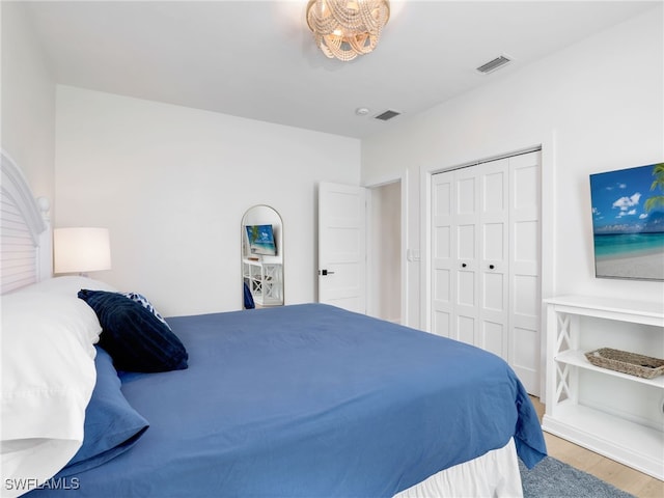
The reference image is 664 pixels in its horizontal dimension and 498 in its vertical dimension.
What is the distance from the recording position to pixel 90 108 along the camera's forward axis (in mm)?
3137

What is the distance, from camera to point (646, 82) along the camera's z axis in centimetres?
217

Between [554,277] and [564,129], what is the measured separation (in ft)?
3.69

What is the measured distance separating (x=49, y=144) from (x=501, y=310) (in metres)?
4.09

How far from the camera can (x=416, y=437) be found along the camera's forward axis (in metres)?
1.24

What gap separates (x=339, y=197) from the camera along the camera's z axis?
14.3ft

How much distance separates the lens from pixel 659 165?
2.04m

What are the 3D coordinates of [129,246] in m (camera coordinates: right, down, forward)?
(-1.96, -0.03, 3.29)

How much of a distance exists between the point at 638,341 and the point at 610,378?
325 millimetres

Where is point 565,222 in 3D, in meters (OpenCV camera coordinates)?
(1.76, -0.20, 2.55)

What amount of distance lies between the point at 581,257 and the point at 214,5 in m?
2.99

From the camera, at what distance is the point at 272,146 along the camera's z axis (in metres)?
4.07

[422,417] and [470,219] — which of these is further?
[470,219]

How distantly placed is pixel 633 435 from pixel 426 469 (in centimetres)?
171

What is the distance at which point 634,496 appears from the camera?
1.67 m

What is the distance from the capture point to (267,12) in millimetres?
2137

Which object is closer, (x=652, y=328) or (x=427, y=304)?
(x=652, y=328)

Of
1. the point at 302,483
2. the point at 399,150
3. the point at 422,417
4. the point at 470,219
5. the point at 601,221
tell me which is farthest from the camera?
the point at 399,150

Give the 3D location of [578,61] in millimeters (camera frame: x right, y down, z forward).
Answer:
(1802, -1370, 2488)

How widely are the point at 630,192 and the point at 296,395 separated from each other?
241 centimetres

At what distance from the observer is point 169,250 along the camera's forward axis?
137 inches

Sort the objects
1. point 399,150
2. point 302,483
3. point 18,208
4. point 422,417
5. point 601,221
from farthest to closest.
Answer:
point 399,150
point 601,221
point 18,208
point 422,417
point 302,483

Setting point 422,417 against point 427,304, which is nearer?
point 422,417
